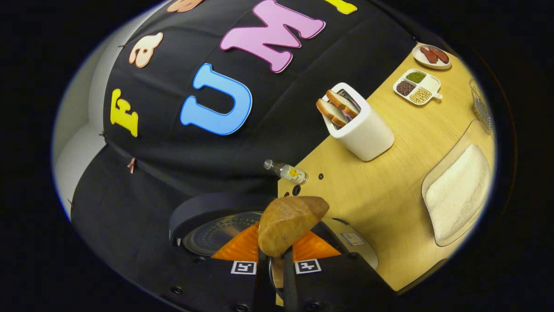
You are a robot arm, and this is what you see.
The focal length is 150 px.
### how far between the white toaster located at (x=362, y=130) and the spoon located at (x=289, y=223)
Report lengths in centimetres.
30.3 centimetres

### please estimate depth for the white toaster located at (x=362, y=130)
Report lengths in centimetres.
29.1 centimetres

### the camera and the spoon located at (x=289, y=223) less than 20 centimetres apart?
Yes

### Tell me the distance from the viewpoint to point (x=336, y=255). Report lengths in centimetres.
6.7 centimetres

